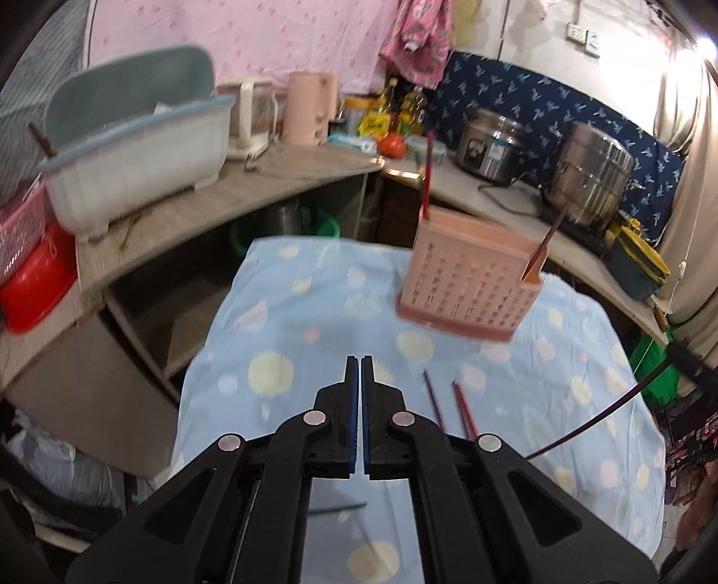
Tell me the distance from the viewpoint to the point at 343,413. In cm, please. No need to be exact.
8
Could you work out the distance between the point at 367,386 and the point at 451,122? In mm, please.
1372
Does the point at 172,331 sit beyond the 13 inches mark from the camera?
yep
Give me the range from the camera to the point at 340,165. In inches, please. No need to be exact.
26
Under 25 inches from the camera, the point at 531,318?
yep
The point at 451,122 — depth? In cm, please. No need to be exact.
109
